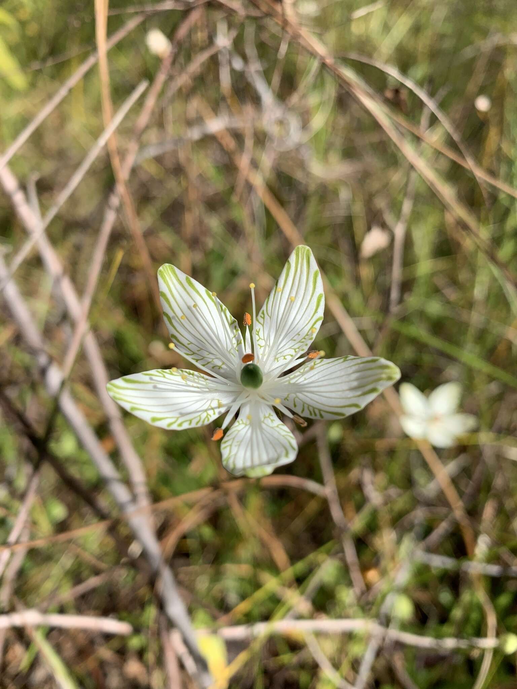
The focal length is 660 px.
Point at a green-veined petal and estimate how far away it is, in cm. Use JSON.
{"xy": [173, 397], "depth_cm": 8.4}
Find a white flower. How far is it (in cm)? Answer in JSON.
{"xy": [250, 368], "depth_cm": 8.6}
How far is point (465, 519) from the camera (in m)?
0.12
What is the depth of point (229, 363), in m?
0.09
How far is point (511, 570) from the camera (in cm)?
10.9
